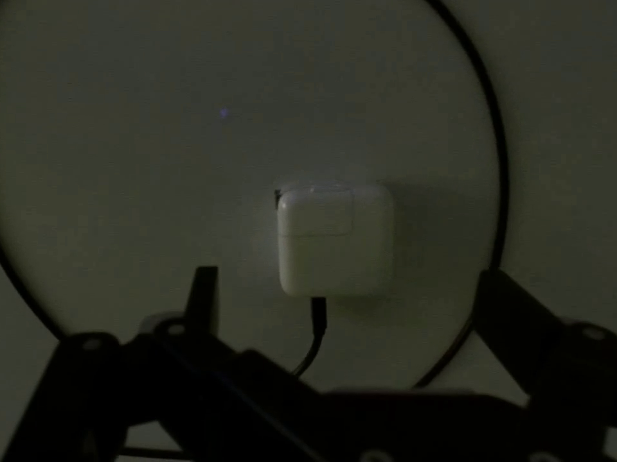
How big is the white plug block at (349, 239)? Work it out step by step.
True size ≈ 4.5 cm
Edge pixels: (278, 241), (393, 239)
Size in pixels = √((393 - 278)² + (241 - 239)²) = 115 px
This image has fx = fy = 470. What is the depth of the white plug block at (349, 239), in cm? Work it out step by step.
Distance = focal length · true size / size in pixels = 470 · 4.5 / 115 = 18.4 cm
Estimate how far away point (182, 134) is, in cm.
20.3
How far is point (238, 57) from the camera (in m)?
0.196
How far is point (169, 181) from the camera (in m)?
0.208
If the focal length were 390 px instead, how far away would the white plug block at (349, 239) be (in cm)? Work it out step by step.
Distance = focal length · true size / size in pixels = 390 · 4.5 / 115 = 15.3 cm
